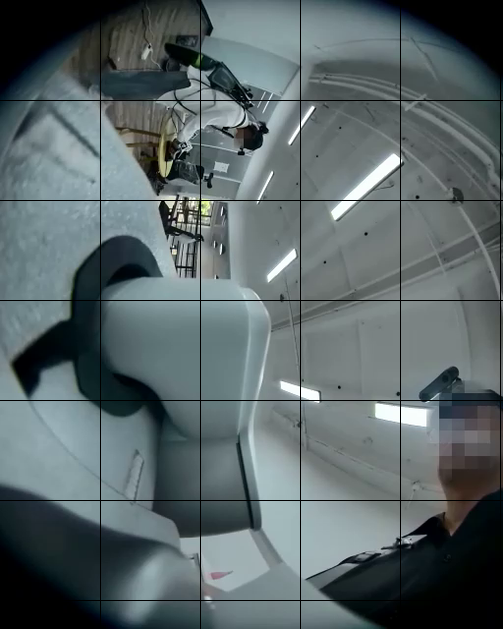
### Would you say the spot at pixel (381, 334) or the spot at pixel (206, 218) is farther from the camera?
the spot at pixel (206, 218)

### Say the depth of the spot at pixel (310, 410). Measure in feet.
8.9 ft

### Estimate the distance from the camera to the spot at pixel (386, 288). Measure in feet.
5.0 ft

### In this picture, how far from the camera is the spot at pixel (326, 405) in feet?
7.9 ft

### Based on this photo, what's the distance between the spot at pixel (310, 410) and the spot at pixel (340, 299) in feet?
7.6 ft

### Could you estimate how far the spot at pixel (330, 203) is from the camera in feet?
8.2 ft

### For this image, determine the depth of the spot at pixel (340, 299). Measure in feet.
7.5 ft

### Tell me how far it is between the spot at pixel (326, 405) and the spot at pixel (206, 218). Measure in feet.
22.5 ft

